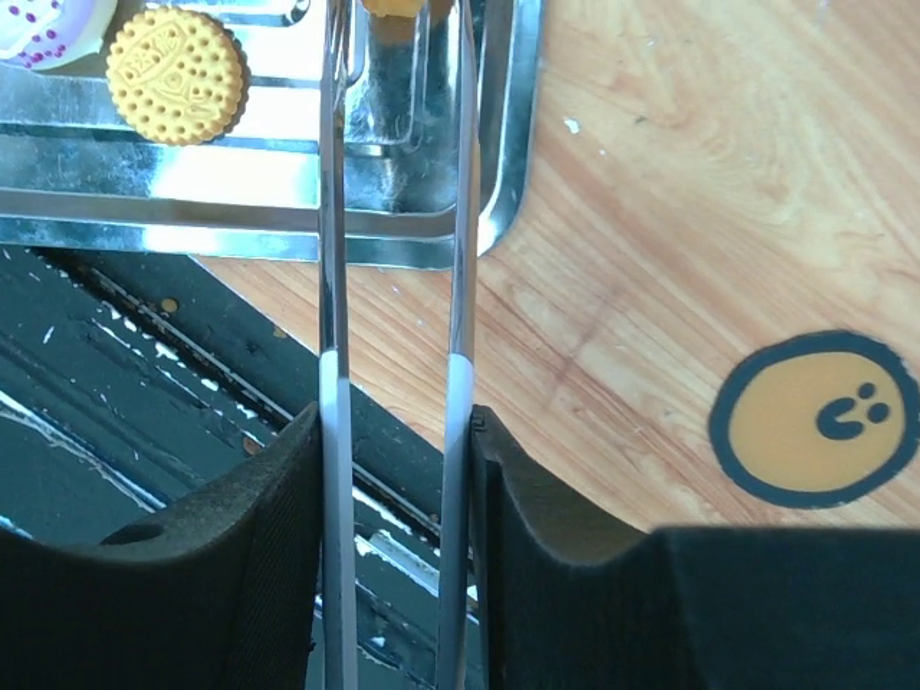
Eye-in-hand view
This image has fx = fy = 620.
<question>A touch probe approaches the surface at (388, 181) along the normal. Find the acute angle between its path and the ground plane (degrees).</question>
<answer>89</answer>
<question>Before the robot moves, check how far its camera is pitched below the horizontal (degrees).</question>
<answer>74</answer>
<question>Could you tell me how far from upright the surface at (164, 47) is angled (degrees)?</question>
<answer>87</answer>
